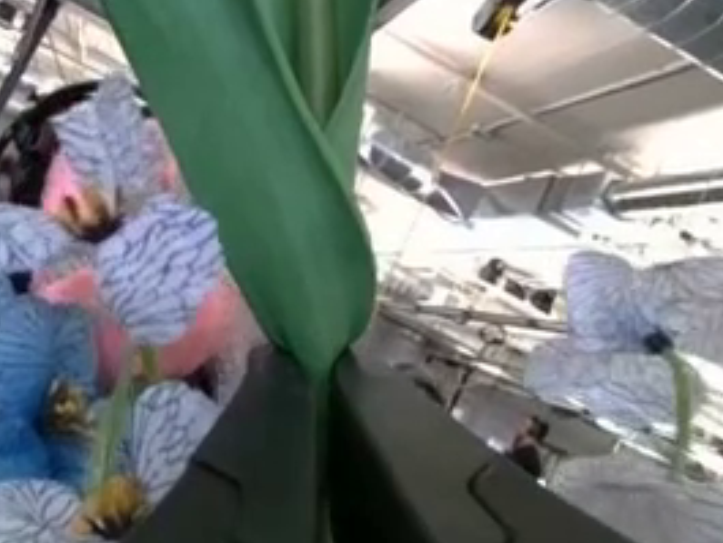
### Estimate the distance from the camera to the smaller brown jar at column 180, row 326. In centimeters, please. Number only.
smaller brown jar not found

